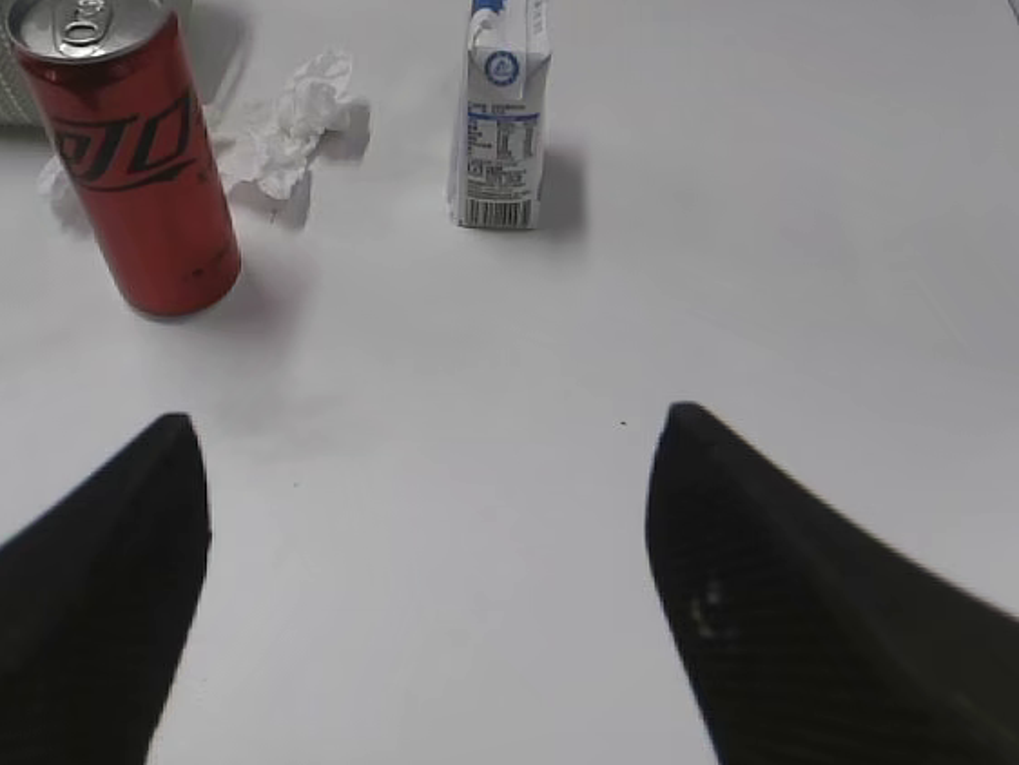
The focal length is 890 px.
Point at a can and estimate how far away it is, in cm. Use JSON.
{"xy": [95, 31], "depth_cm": 29.5}
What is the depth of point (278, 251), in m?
0.42
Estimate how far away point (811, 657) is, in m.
0.08
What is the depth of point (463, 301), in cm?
40.1
